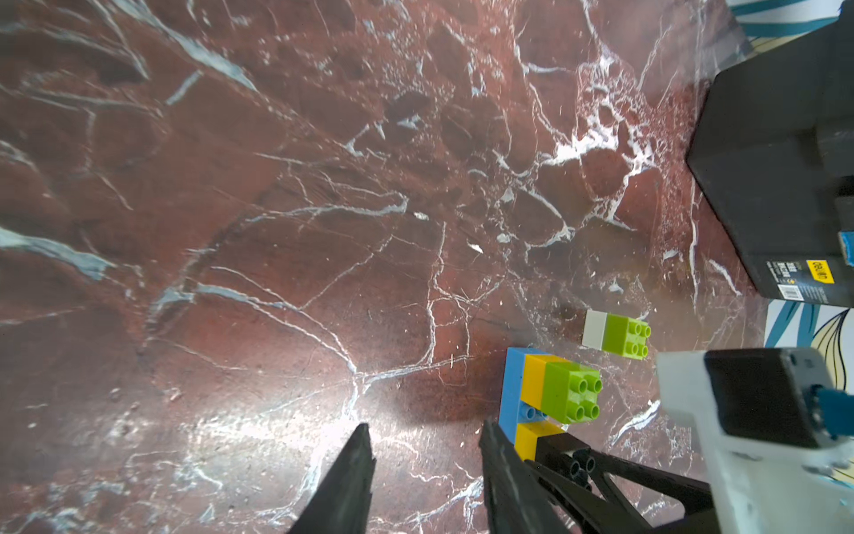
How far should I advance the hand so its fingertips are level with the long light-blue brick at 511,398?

Roughly 101 mm.

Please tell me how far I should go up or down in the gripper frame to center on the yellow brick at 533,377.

Down: 80 mm.

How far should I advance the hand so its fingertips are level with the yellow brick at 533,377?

Roughly 100 mm.

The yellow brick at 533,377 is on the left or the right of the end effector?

Right.

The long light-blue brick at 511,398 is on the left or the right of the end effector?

Right.

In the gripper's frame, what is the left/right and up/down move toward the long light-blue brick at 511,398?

Right: 67 mm; down: 102 mm.

